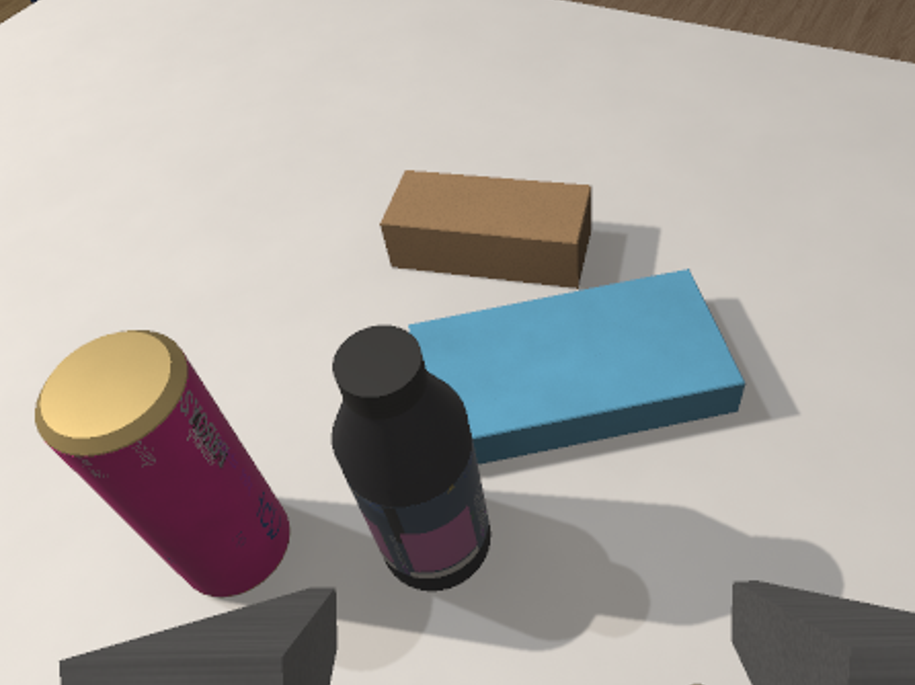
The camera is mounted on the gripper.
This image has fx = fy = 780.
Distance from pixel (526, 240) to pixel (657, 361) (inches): 4.0
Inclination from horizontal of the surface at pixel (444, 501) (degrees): 90
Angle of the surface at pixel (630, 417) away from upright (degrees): 1
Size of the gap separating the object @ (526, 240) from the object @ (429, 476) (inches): 5.4
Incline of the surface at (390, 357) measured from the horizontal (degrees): 0
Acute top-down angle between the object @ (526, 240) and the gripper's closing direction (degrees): 16
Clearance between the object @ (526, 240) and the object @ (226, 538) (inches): 6.3
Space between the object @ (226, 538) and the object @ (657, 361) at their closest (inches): 2.9
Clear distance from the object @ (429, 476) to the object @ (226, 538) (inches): 1.7
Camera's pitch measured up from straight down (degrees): 39
